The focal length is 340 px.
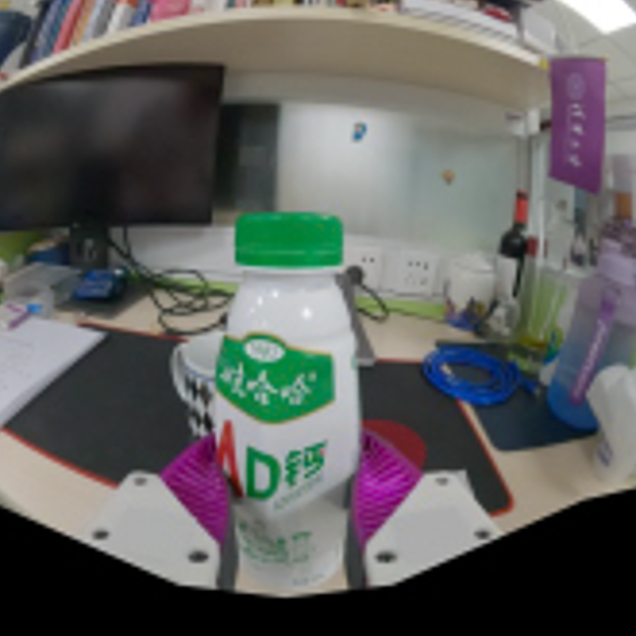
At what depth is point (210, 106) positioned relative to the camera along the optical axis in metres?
0.515

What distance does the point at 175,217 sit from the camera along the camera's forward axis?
0.583 meters

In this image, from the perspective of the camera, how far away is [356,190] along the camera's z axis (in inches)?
25.67

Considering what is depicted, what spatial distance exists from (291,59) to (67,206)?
0.520m

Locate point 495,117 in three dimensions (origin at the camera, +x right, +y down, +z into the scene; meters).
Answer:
(0.410, -0.430, 0.570)

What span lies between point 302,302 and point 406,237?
63.8 centimetres

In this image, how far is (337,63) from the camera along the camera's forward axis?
488mm

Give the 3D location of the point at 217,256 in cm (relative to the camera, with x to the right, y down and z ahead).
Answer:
(-21.1, -12.9, 68.2)

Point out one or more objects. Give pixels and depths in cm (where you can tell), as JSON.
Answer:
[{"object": "desk", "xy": [86, 479], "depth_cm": 21.0}, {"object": "green cap", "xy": [291, 240], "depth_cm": 9.4}, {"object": "white plastic bottle", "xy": [287, 402], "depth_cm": 9.5}, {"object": "dark monitor", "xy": [106, 152], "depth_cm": 48.7}, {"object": "blue coiled cable", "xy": [472, 371]}, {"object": "shelf", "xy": [240, 36], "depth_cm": 37.2}]

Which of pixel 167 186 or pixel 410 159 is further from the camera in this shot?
pixel 410 159

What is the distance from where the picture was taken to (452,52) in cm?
35.8

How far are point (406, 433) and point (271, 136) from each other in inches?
23.46

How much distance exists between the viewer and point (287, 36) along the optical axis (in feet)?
1.241

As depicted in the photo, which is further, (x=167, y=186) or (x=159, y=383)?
(x=167, y=186)

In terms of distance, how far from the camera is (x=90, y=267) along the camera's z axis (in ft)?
2.047

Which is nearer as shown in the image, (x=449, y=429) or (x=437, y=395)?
(x=449, y=429)

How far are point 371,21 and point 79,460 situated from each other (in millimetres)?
612

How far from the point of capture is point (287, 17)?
31.4 centimetres
